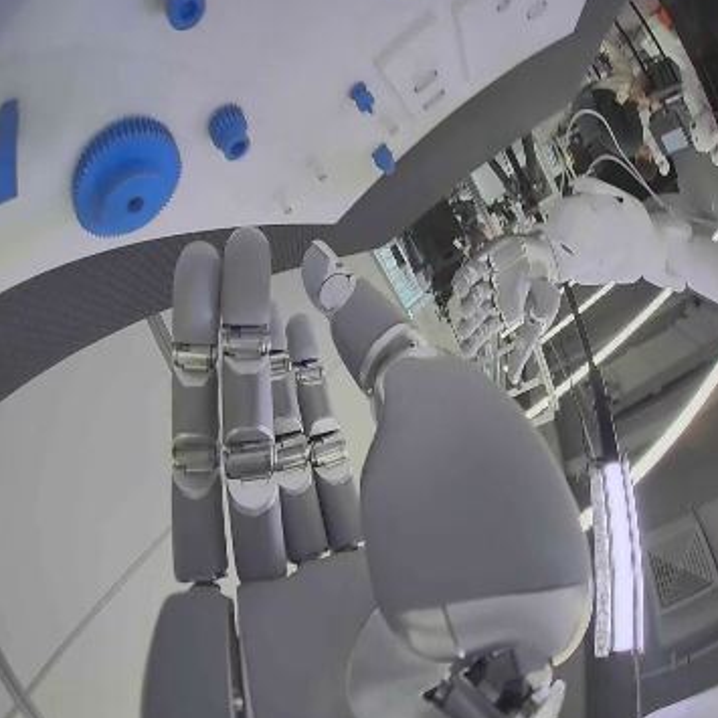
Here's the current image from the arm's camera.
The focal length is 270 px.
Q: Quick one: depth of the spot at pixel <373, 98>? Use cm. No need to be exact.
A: 18 cm.
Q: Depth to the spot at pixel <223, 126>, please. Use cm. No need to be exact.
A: 13 cm.
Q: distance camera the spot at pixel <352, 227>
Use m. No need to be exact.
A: 0.49 m.
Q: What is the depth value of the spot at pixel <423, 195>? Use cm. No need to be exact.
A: 56 cm.
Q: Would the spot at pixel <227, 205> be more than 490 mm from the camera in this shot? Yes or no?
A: No.
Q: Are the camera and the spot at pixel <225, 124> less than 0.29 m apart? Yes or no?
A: Yes.
